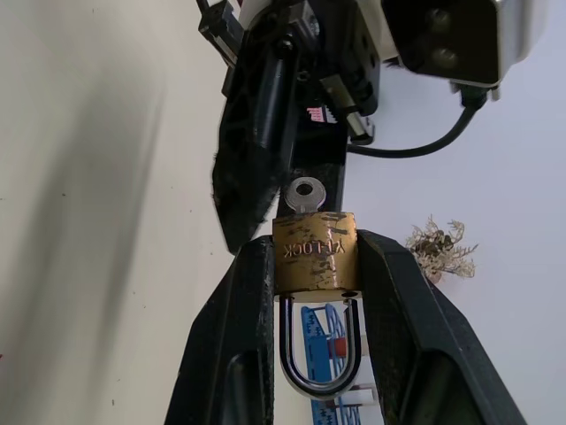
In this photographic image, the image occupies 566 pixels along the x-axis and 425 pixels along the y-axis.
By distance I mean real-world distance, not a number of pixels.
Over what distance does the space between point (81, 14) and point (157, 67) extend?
0.082 m

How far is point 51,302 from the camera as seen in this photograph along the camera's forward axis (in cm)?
16.7

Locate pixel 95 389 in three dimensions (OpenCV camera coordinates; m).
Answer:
(-0.095, 0.091, 0.178)

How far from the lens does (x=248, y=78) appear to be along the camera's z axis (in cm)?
10.8

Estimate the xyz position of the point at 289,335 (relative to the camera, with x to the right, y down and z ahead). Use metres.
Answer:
(0.003, 0.034, 0.098)

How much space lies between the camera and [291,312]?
0.318 feet

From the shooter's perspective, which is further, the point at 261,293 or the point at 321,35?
the point at 321,35

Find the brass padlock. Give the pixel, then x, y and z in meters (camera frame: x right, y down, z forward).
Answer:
(315,253), at (0.010, 0.011, 0.093)

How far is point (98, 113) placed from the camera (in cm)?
22.8

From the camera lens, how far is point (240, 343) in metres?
0.062

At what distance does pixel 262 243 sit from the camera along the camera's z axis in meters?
0.090

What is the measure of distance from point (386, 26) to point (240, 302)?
0.107 metres

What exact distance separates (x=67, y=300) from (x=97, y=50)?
17.1 centimetres

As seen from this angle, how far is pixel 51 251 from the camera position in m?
0.172

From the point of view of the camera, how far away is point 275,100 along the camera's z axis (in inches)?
4.14

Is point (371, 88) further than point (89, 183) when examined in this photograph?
No

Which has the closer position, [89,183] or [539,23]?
[539,23]

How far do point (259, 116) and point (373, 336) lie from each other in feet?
0.219
